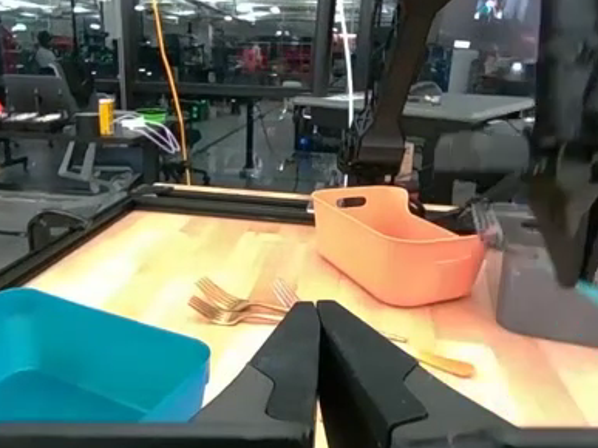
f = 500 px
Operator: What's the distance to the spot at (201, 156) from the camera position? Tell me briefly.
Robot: 3.79 m.
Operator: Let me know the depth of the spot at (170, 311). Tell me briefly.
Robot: Estimated at 0.49 m.
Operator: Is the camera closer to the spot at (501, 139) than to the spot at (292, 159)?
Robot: yes
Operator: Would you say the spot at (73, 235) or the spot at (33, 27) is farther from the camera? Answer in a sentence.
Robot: The spot at (33, 27) is deeper.
